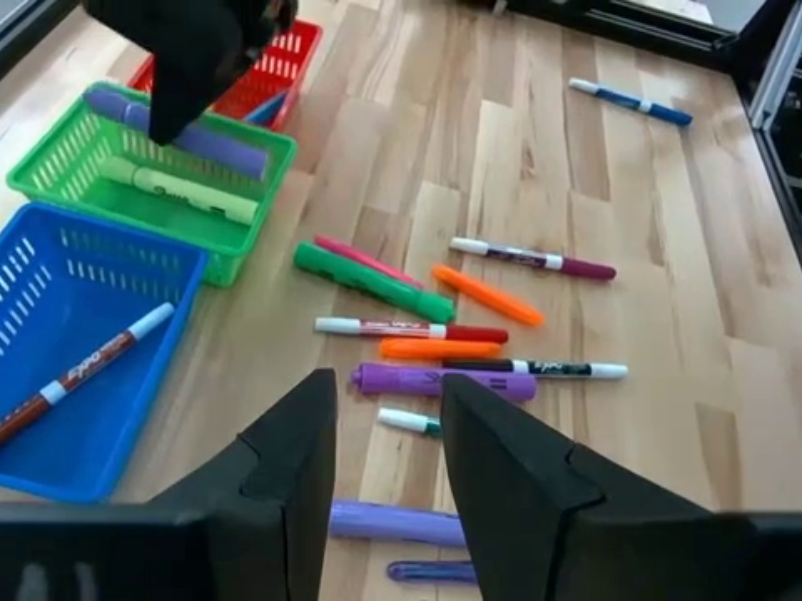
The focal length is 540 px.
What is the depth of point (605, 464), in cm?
6.9
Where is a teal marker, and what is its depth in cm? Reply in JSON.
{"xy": [324, 264], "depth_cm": 38.8}
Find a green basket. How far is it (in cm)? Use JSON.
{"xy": [54, 176], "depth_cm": 35.7}
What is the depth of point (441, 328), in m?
0.379
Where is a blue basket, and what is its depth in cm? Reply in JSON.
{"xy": [72, 274], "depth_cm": 35.1}
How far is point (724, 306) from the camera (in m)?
0.453
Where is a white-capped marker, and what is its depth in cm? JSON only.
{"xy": [415, 423], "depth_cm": 33.9}
